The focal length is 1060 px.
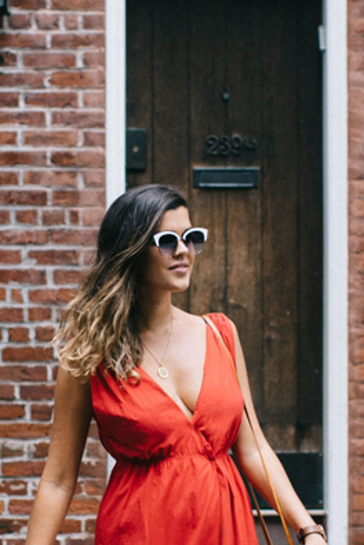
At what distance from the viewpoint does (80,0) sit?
5128 millimetres

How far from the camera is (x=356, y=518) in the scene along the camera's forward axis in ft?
16.2

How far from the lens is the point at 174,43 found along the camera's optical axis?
17.8ft

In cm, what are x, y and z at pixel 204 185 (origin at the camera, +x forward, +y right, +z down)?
(537, 11, -43)

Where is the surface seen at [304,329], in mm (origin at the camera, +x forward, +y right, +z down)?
(5354, 615, 288)

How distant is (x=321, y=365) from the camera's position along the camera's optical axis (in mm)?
5343

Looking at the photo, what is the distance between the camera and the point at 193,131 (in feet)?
17.7

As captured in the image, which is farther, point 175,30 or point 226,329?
point 175,30

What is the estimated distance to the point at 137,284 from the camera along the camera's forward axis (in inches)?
107

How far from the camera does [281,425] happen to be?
5332 millimetres

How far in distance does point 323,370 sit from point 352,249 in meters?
0.65

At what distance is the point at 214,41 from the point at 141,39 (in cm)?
36

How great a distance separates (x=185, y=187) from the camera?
540 centimetres

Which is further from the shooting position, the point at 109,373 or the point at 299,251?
the point at 299,251

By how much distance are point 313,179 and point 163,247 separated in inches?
115

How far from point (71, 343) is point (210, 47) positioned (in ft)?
10.1

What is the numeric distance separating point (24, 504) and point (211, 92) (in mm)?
2219

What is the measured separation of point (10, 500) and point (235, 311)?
145cm

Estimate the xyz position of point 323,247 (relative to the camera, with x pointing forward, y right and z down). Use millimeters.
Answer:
(5344, 704, -124)

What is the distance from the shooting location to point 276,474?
269 centimetres
